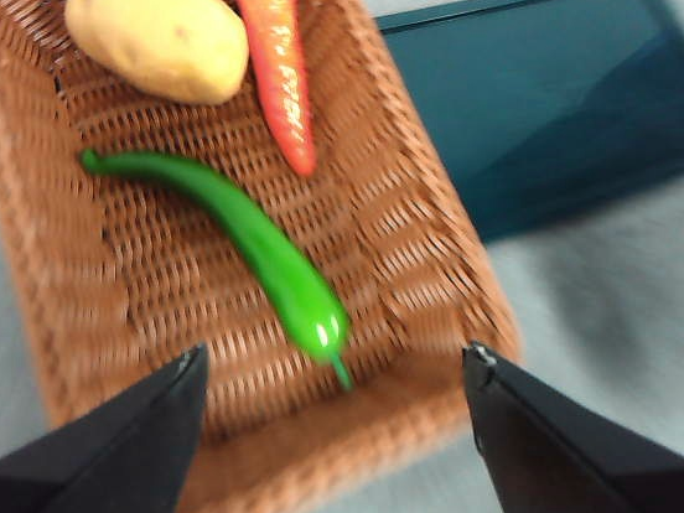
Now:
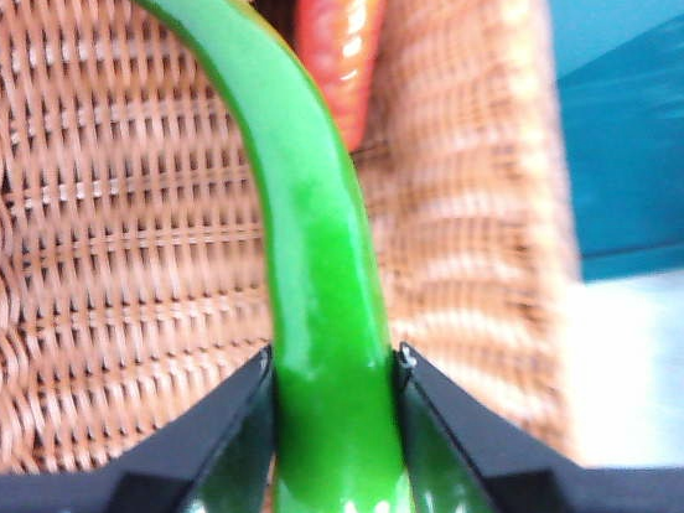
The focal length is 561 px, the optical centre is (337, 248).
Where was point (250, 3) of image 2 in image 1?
[227, 102]
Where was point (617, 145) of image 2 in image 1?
[478, 141]
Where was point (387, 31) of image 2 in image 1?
[313, 100]
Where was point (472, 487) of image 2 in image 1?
on the gripper
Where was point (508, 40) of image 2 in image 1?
[378, 84]
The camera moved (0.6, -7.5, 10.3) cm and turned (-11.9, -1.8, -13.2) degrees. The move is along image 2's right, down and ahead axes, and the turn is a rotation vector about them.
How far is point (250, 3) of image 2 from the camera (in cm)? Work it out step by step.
In image 1: (227, 102)
Lens distortion: small
Corrected for the turn = (227, 102) rotated by (11.9, 1.8, 13.2) degrees = (290, -51)
Shift in y = -51 - 3 = -54 px
Pixels from centre = -51 - 248 = -299 px
Depth = (focal length × move down - pixels from centre × move ahead) / shift = (561 × (-7.5) - (-299) × 10.3) / (-54) = (-4207.5 - (-3079.7)) / (-54) = -1127.8 / (-54) = 20.9 cm
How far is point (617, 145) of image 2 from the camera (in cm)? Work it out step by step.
In image 1: (478, 141)
Lens distortion: small
Corrected for the turn = (478, 141) rotated by (11.9, 1.8, 13.2) degrees = (542, 54)
Shift in y = 54 - 145 = -91 px
Pixels from centre = 54 - 248 = -194 px
Depth = (focal length × move down - pixels from centre × move ahead) / shift = (561 × (-7.5) - (-194) × 10.3) / (-91) = (-4207.5 - (-1998.2)) / (-91) = -2209.3 / (-91) = 24.3 cm
